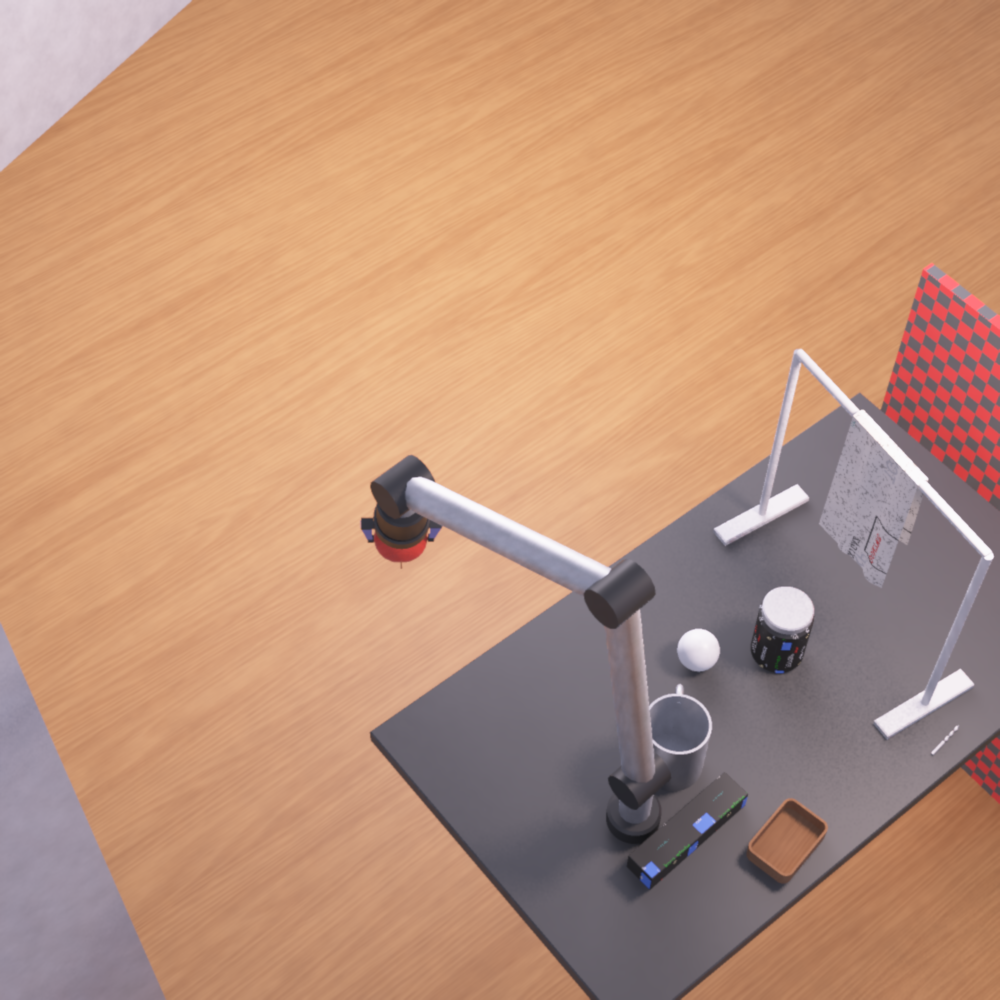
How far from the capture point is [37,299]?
4.07m

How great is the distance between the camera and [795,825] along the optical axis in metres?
2.39

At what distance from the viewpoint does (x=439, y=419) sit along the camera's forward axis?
152.62 inches

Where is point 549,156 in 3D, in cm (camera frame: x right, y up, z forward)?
(12.4, 86.1, 435.9)

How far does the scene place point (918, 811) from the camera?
3.34 metres

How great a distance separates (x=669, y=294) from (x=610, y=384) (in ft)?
1.02

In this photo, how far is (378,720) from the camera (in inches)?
135.51

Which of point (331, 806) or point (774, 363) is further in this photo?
point (774, 363)

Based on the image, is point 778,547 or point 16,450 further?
point 16,450

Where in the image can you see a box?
[686,830]

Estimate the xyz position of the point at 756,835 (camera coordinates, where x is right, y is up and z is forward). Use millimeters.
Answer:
(347, -454, 2352)

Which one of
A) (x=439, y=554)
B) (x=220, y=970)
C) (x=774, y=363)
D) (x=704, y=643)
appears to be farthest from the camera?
(x=774, y=363)

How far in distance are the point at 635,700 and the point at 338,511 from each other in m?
1.70

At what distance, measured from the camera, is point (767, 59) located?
15.004 ft

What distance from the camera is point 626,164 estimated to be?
434.4cm

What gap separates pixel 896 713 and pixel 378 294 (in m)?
1.99

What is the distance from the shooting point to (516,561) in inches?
81.70

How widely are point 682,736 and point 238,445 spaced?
5.466ft

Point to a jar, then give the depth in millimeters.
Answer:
[782,630], 2432 millimeters
